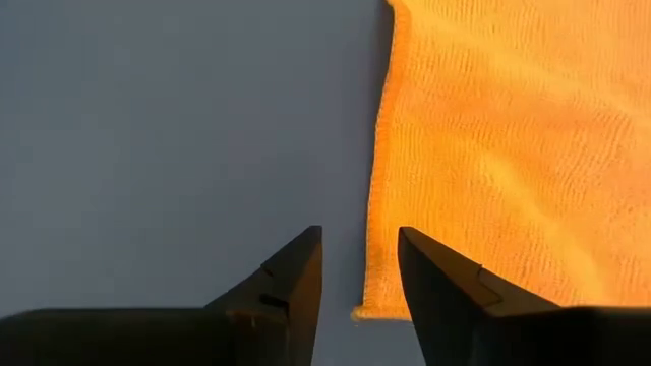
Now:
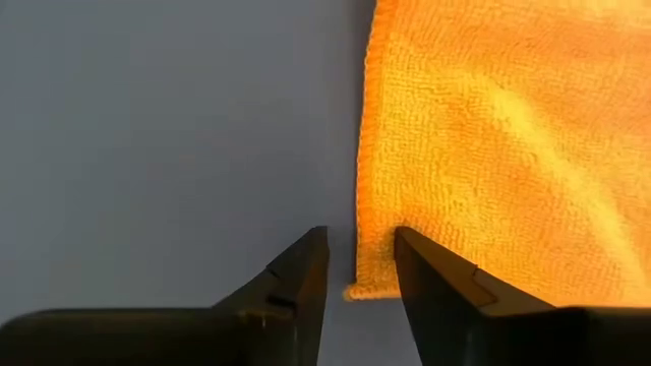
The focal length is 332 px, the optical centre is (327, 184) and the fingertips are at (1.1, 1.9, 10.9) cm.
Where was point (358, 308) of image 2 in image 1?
[363, 333]
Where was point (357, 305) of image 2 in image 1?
[364, 327]
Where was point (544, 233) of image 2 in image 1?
[525, 271]
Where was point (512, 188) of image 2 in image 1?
[496, 233]
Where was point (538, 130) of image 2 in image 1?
[519, 184]
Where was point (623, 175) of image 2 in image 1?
[596, 225]
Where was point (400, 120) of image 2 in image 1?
[403, 173]
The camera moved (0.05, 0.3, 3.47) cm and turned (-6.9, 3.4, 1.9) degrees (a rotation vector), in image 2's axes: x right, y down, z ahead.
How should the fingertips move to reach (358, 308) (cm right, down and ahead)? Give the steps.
Same point in image 1: (363, 333)
Lens distortion: small
With the camera's turn undone = (363, 333) rotated by (6.9, -3.4, -1.9) degrees = (346, 286)
Shift in y = 286 − 308 = -22 px
Pixels from centre = 286 − 184 = 102 px
Depth = (focal length × move down − pixels from centre × move ahead) ÷ shift = (332 × 0.3 − 102 × 3.47) ÷ (-22) = (99.6 − 353.94) ÷ (-22) = -254.34 ÷ (-22) = 11.6 cm
Right of the camera = (x − centre x) × depth ÷ focal length = (358 − 327) × 11.6 ÷ 332 = 1.1 cm
Down from the camera = (y − centre y) × depth ÷ focal length = (308 − 184) × 11.6 ÷ 332 = 4.3 cm
Offset = (right, down, depth) − fingertips = (1.1, 4.3, 11.6) − (1.1, 1.9, 10.9) = (0.0, 2.4, 0.7) cm
Is that point where the fingertips would close? no
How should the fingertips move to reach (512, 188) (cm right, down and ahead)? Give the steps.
Same point in image 1: (496, 233)
Lens distortion: small
With the camera's turn undone = (496, 233) rotated by (6.9, -3.4, -1.9) degrees = (471, 187)
Shift in x = 471 − 512 = -41 px
Pixels from centre = 471 − 327 = 144 px
Depth = (focal length × move right − pixels from centre × move ahead) ÷ shift = (332 × 0.05 − 144 × 3.47) ÷ (-41) = (16.6 − 499.68) ÷ (-41) = -483.08 ÷ (-41) = 11.8 cm
Right of the camera = (x − centre x) × depth ÷ focal length = (512 − 327) × 11.8 ÷ 332 = 6.6 cm
Down from the camera = (y − centre y) × depth ÷ focal length = (188 − 184) × 11.8 ÷ 332 = 0.1 cm
Offset = (right, down, depth) − fingertips = (6.6, 0.1, 11.8) − (1.1, 1.9, 10.9) = (5.5, -1.8, 0.9) cm
Is that point where the fingertips would close? no
